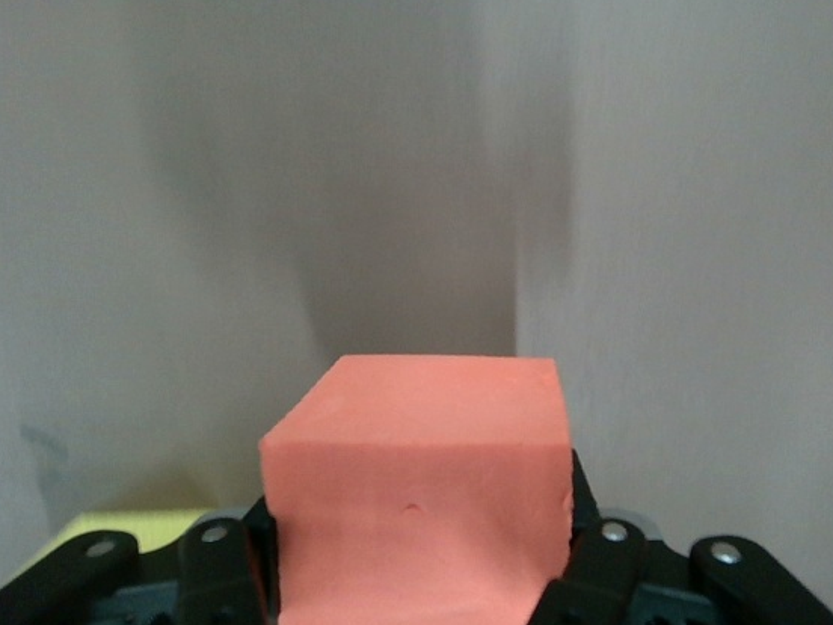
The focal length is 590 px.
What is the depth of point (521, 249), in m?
0.209
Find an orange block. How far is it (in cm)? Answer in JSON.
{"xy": [417, 473], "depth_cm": 11.1}
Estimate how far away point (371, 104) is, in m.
0.199
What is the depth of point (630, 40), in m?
0.192
